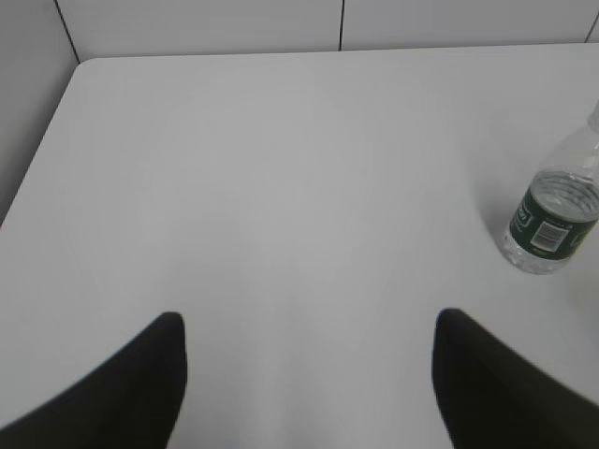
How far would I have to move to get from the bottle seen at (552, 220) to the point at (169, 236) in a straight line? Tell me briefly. Around 12.7 inches, point to point.
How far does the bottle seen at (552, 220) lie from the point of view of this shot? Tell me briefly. Roughly 13.9 inches.
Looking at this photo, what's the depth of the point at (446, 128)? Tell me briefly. I'd estimate 21.3 inches.
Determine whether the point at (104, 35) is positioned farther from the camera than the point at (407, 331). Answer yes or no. Yes.
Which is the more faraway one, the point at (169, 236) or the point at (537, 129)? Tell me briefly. The point at (537, 129), by depth.
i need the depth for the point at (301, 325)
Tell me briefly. That's 14.4 inches.
